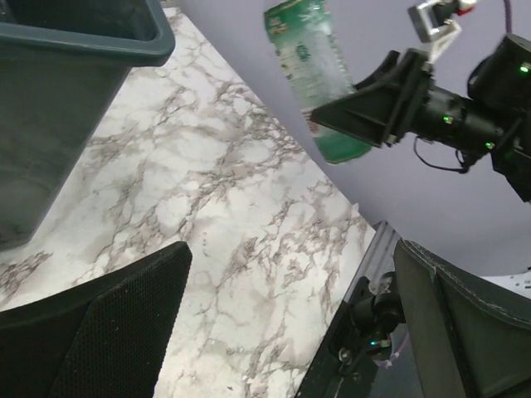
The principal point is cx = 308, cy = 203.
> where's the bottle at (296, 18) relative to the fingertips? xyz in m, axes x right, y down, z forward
(-0.004, -0.190, 0.183)
